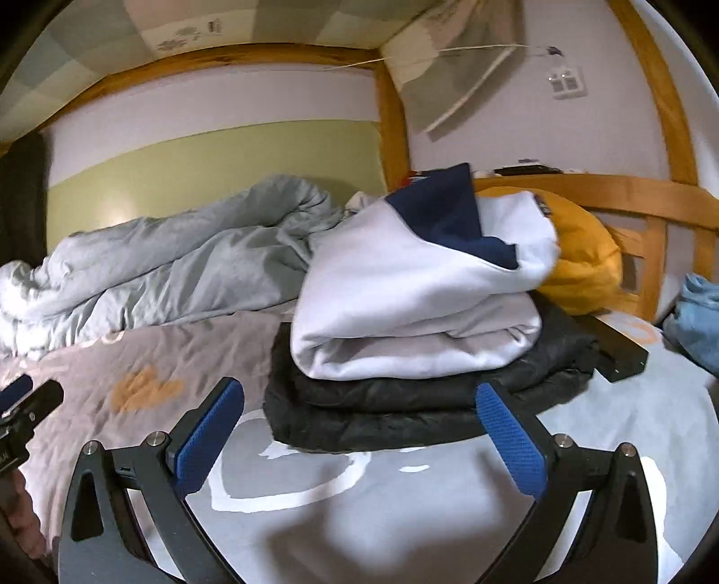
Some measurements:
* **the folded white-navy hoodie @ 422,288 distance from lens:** 15.2 cm.
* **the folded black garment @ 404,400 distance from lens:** 17.6 cm.
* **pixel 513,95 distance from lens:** 51.8 cm.
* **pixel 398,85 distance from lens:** 80.2 cm.
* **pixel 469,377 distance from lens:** 17.5 cm.
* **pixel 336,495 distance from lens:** 14.6 cm.
